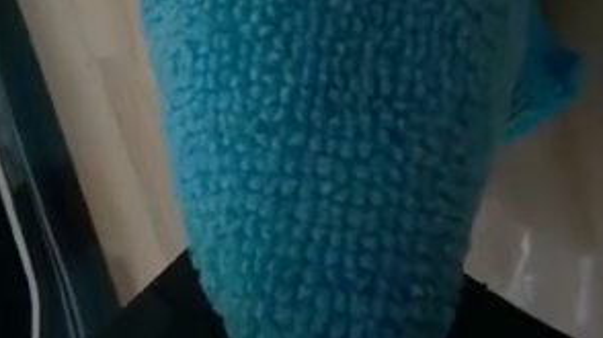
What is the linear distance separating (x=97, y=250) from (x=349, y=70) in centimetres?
20.9

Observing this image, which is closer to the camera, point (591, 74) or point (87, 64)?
point (591, 74)

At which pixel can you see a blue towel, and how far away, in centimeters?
(327, 78), 6.2 centimeters

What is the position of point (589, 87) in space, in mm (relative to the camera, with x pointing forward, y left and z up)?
(119, -50, 14)

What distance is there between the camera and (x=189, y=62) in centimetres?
6.5

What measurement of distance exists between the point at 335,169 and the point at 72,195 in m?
0.202

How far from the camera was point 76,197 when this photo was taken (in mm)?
243

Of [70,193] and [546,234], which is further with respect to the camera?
[70,193]

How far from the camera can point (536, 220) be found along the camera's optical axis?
0.444 ft

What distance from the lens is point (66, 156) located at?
240 mm

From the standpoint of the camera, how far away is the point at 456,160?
0.220 ft

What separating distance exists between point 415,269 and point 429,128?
1.4 centimetres

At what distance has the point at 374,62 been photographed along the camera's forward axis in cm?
6.3

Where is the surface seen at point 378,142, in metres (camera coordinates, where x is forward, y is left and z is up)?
(0.063, -0.007, 0.003)

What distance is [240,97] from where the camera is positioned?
6.3 centimetres

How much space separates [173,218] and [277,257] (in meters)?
0.155

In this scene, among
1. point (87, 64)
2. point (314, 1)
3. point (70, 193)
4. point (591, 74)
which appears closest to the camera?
point (314, 1)

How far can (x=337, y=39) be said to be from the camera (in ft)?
0.203
